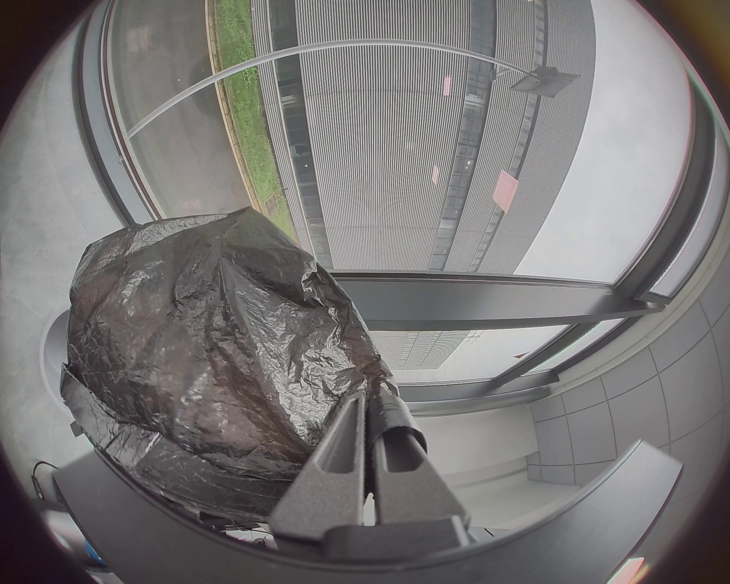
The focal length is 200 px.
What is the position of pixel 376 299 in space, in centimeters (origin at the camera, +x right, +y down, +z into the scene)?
(3.4, 1.8, 58.2)

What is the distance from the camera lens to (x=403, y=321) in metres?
0.553

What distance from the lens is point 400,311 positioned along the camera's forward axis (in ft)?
1.853

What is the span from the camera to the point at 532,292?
0.644 m

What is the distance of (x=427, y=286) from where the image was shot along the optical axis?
0.622 m

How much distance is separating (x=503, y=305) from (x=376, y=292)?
1.469 feet

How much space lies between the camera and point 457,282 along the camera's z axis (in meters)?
0.643

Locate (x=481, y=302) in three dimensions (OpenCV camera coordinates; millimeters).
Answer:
(390, 33, 604)

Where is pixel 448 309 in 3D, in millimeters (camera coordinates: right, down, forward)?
(259, 51, 581)

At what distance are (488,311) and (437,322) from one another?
195 millimetres

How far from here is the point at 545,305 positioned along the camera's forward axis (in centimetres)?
62.1

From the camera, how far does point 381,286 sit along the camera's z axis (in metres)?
0.608

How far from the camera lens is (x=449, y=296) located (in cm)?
60.8

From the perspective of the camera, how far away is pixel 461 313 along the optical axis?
22.66 inches

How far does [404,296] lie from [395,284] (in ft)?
0.169
